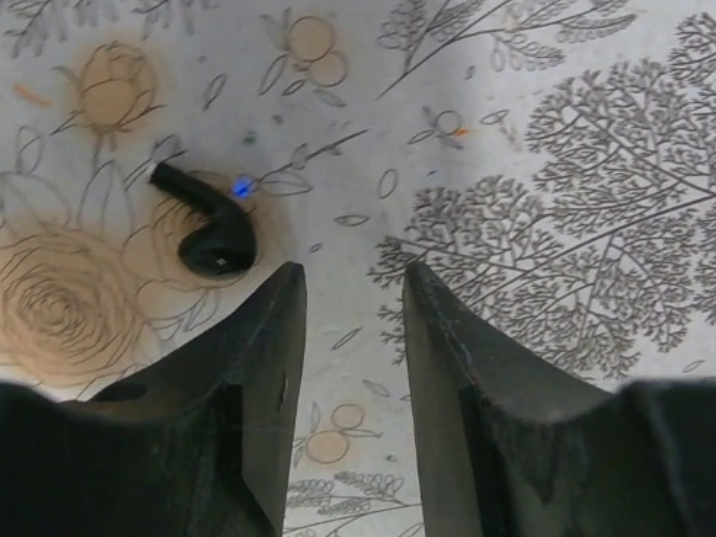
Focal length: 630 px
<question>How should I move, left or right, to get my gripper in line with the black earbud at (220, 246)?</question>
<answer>My answer: left.</answer>
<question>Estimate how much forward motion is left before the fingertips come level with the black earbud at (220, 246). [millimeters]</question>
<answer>6 mm or so.</answer>
